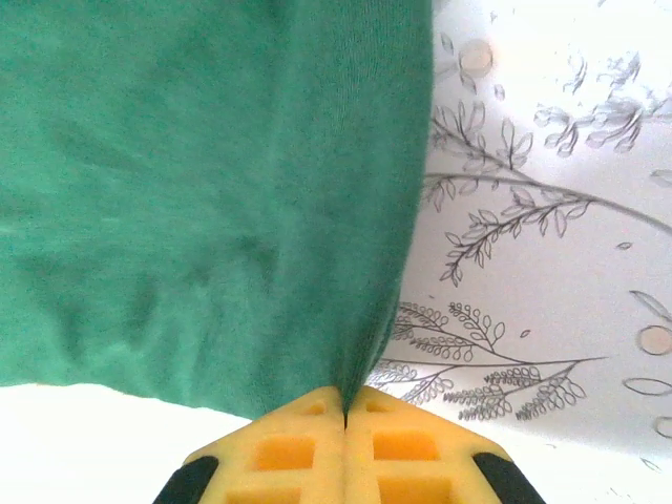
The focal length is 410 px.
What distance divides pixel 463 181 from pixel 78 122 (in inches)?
5.02

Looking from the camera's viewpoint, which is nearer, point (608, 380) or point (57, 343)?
point (608, 380)

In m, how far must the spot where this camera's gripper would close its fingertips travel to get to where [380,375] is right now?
0.035

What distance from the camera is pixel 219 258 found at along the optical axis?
0.129m

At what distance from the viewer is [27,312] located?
0.480 feet

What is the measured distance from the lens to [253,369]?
0.124 metres

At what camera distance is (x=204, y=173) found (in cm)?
12.9

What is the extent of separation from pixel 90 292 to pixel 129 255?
0.020 metres

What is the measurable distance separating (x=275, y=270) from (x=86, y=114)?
85 millimetres

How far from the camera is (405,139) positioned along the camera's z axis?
4.36 inches

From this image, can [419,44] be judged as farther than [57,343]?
No

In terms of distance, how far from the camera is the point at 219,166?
127 millimetres

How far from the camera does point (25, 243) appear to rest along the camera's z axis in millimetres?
145

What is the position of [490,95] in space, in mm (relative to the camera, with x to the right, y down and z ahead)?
(43, -44, 115)

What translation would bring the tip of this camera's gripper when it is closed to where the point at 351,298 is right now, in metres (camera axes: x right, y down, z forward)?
(0.002, -0.023, 0.020)

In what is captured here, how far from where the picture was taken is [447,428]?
7.0 cm

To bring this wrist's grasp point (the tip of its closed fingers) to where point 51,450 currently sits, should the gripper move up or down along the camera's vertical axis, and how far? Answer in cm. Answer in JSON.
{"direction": "down", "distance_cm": 4.6}

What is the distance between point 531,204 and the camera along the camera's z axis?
11.3cm

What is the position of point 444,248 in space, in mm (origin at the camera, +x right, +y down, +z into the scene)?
(31, -1, 120)

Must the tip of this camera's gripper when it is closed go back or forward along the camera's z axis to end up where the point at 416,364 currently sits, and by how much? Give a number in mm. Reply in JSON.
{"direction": "forward", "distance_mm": 29}

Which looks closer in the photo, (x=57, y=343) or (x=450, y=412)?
(x=450, y=412)

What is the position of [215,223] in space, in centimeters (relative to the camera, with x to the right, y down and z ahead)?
(-3.9, -0.9, 12.9)

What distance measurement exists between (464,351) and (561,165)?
0.058 m

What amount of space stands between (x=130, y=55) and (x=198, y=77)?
27 mm

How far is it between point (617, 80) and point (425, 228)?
0.063 m
